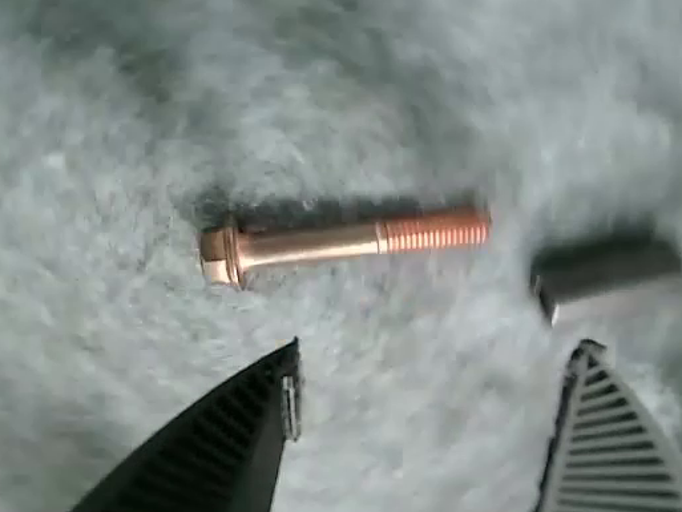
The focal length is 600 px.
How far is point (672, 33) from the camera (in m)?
0.14
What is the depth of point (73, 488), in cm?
20.3
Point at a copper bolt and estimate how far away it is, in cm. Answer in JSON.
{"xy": [344, 238], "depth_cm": 16.1}
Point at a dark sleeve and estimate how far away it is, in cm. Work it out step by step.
Pixel: (604, 269)
Edge pixels: (601, 243), (612, 314)
Size in the image = √((612 - 601)² + (314 - 243)²) = 72 px
Actual size ≈ 1.9 cm
Depth = focal length · actual size / size in the image = 600 · 1.9 / 72 = 15.8 cm
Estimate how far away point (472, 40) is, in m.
0.14
